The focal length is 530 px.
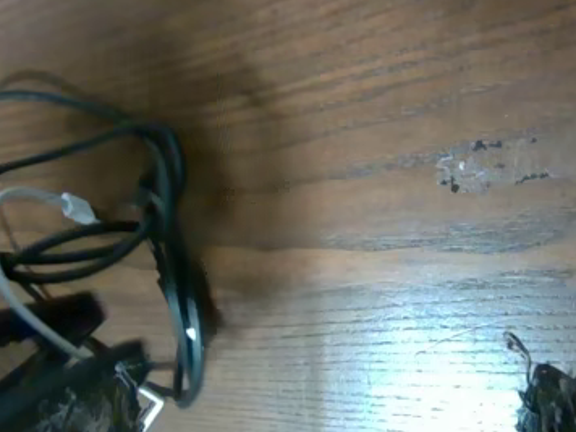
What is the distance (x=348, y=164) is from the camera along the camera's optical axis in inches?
8.15

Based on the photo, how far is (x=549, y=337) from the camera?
0.180 m

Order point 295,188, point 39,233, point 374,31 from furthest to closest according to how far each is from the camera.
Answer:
point 39,233
point 295,188
point 374,31

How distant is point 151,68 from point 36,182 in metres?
0.106

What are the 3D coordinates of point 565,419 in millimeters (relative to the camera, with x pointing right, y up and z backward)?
(42, -31, -75)

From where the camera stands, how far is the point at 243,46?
222 mm

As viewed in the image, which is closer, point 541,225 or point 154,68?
point 541,225

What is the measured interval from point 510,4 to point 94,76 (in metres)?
0.193

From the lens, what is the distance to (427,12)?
183 mm

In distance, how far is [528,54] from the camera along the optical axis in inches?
6.68

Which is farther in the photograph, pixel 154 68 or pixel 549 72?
pixel 154 68

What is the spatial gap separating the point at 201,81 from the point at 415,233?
114 mm

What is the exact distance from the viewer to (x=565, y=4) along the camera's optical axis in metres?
0.162

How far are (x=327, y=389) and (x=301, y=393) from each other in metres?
0.014

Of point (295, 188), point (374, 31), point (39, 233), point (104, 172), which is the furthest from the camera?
point (39, 233)

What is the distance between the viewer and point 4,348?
19.4cm

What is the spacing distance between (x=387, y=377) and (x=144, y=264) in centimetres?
13.4

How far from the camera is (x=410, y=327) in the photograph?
0.205m

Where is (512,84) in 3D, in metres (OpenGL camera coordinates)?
(0.075, 0.044, -0.173)

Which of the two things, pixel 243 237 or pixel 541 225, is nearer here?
pixel 541 225

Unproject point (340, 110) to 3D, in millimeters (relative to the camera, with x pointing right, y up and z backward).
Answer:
(21, 41, -205)

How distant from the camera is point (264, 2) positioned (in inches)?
8.42

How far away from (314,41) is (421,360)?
0.132 m
